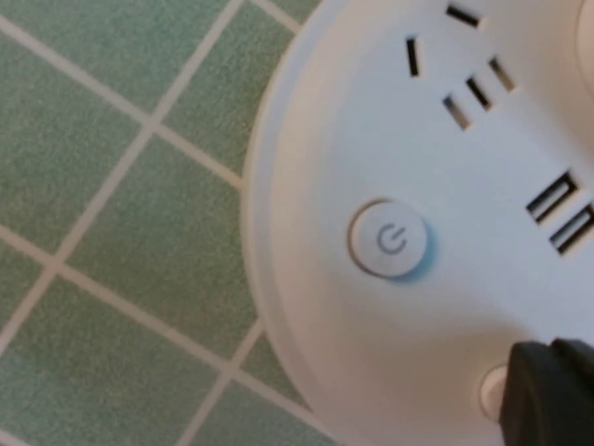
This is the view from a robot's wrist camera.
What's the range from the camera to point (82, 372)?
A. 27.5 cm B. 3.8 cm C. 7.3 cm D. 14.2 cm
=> D
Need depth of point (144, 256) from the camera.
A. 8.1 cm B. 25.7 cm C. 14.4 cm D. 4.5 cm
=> C
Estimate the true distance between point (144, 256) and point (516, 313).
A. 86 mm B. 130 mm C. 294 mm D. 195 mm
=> A
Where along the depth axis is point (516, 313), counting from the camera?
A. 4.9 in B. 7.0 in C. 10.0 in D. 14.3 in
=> A
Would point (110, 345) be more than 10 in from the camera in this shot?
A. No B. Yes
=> A
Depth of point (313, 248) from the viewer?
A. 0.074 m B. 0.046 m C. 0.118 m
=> C
